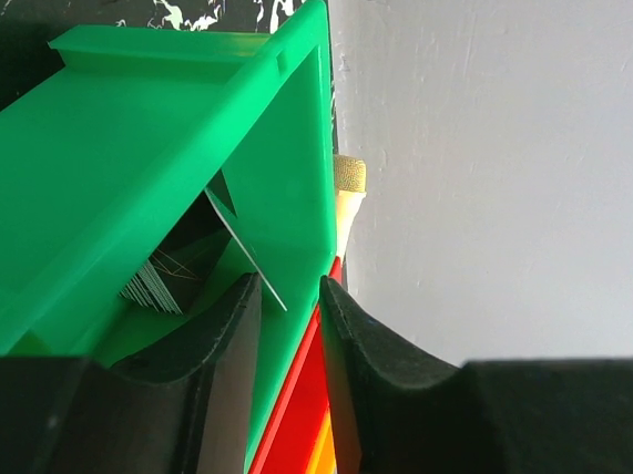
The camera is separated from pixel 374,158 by 49.8 centimeters.
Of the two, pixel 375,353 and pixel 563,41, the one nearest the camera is pixel 375,353.
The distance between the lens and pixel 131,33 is 12.9 centimeters.
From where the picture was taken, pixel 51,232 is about 7.9 centimeters away.
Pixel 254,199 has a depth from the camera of 19.5 centimeters.
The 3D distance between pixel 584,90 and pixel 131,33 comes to 37.7 centimeters.
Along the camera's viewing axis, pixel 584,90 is 37.2 centimeters out.
